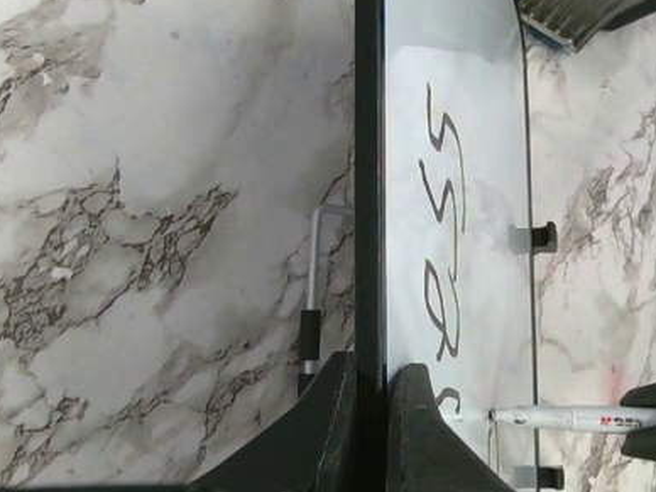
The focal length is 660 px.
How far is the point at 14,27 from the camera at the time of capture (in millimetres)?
308

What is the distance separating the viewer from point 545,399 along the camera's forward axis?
42.2cm

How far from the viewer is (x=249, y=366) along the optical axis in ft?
1.083

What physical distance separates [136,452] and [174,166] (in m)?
0.134

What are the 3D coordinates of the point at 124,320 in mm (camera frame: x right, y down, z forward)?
(-91, 34, 307)

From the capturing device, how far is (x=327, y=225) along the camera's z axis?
0.363 metres

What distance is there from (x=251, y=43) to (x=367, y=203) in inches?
9.86

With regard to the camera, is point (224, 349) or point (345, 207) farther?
point (345, 207)

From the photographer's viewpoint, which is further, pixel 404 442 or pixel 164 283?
pixel 164 283

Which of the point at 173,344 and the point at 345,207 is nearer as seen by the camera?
the point at 173,344

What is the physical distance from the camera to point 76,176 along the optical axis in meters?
0.309

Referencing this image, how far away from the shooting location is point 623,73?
52.0cm

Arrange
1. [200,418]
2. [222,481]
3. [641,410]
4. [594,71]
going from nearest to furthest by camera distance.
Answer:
[222,481], [641,410], [200,418], [594,71]

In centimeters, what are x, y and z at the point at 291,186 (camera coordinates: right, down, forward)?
(-1.8, -3.1, 35.8)

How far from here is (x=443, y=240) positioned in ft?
0.593

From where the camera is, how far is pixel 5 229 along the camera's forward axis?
29.1 cm

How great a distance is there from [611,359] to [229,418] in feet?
0.953

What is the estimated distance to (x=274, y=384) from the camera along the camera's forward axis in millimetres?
334

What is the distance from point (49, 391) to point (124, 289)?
53mm

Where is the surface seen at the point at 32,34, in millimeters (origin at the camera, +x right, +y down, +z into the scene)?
(-128, -92, 311)

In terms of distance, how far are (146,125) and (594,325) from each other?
0.325 meters

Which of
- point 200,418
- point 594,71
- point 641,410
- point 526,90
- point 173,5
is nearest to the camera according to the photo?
point 641,410

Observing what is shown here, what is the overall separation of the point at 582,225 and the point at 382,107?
1.216ft
